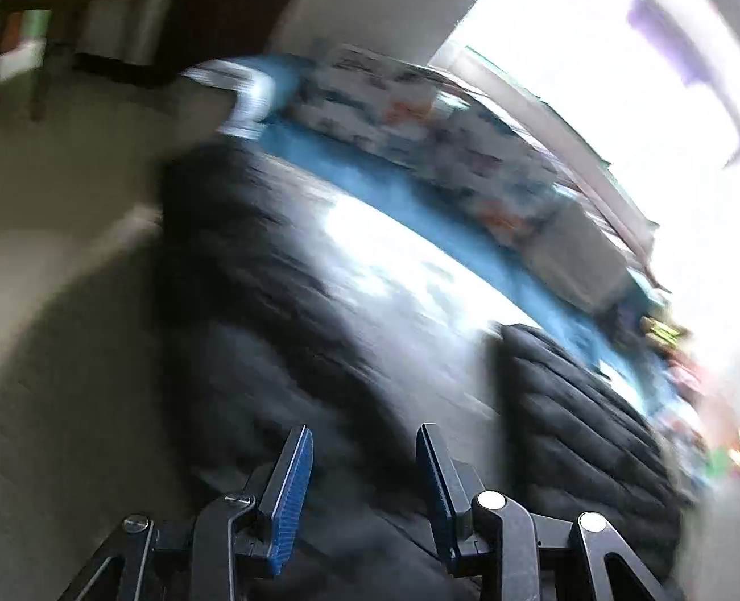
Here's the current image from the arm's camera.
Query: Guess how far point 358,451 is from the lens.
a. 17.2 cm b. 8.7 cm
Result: a. 17.2 cm
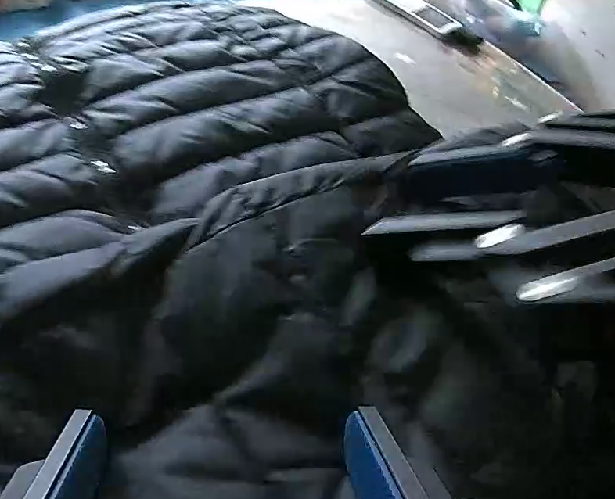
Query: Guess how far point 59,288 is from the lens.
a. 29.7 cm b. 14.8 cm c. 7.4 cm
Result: b. 14.8 cm
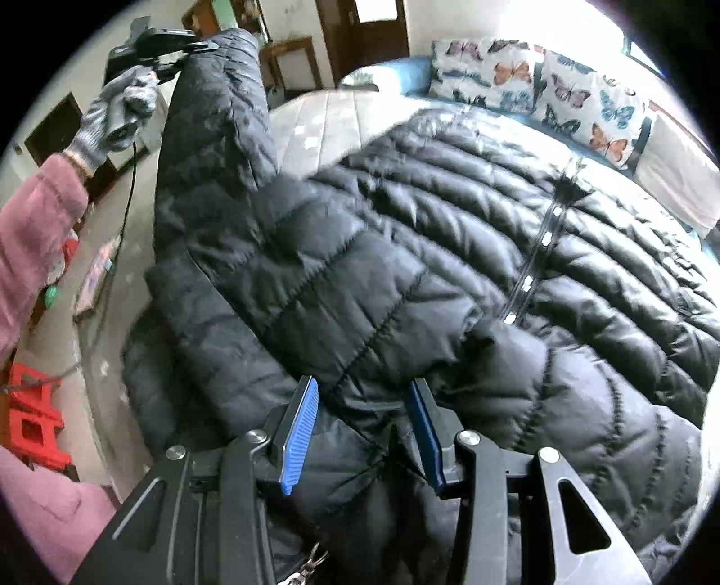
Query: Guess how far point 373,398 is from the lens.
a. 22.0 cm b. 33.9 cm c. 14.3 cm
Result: c. 14.3 cm
